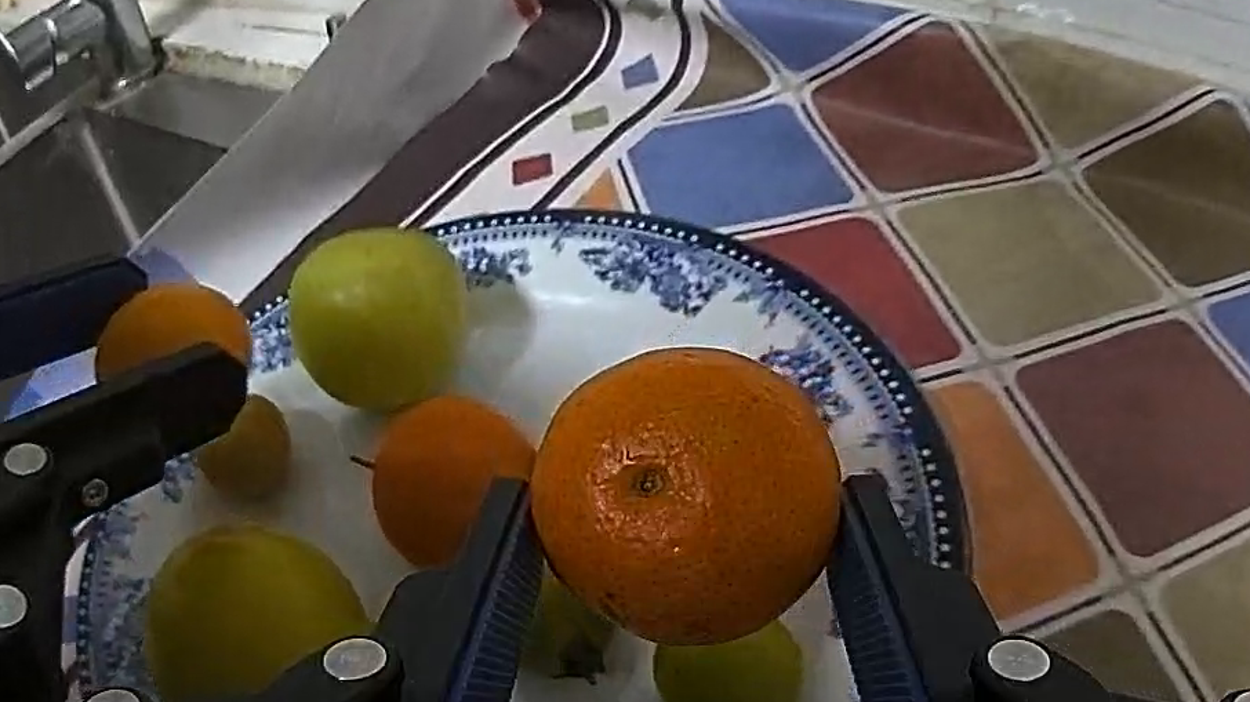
Tell me how wide the orange near (x=683, y=475) is. In cm, please.
Answer:
4.0
I'm trying to figure out if the small green fruit near (x=377, y=299) or the orange near (x=683, y=475) is closer to the camera. Which?
Answer:
orange
